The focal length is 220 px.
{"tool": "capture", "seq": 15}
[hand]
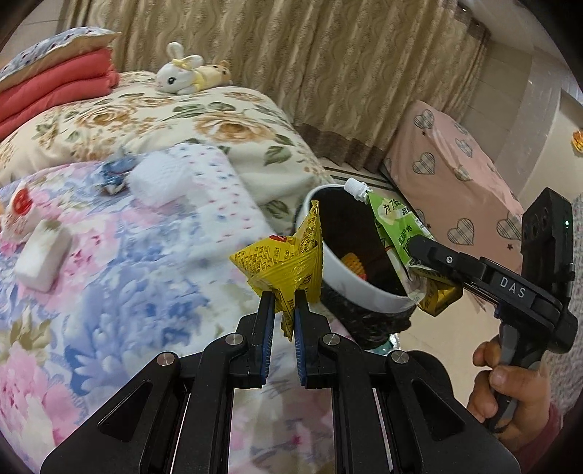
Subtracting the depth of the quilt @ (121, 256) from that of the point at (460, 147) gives 97.3cm.
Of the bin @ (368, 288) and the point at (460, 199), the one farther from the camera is the point at (460, 199).
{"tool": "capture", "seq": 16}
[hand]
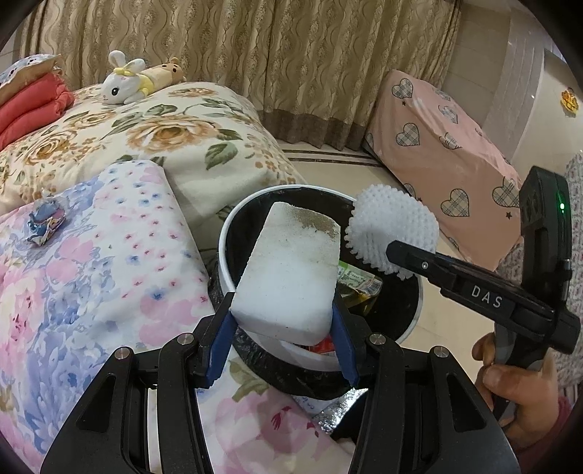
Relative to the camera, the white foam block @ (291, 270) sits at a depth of 11.2cm.
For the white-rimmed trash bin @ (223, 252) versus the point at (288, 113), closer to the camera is the white-rimmed trash bin @ (223, 252).
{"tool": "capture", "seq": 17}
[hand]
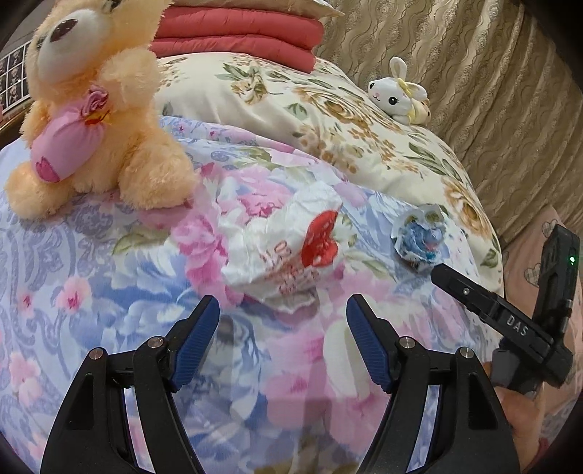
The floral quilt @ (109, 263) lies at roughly 12.3cm from the camera.
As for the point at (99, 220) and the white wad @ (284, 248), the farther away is the point at (99, 220).
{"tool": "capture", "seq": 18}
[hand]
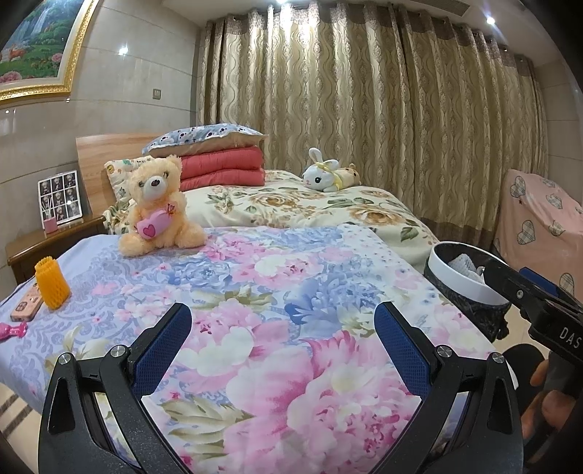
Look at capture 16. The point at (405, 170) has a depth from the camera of 135.9cm.
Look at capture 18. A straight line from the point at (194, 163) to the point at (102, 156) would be 60.7cm long.
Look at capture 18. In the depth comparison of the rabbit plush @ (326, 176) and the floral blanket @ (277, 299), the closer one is the floral blanket.
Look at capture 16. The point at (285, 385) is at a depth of 14.2cm.
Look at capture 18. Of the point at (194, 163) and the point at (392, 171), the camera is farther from the point at (392, 171).
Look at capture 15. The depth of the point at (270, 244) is 11.7cm.
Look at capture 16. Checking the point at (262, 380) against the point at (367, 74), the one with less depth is the point at (262, 380).
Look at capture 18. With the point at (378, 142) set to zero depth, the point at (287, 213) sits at -74.6cm.
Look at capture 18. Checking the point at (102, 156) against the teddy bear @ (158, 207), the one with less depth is the teddy bear @ (158, 207).
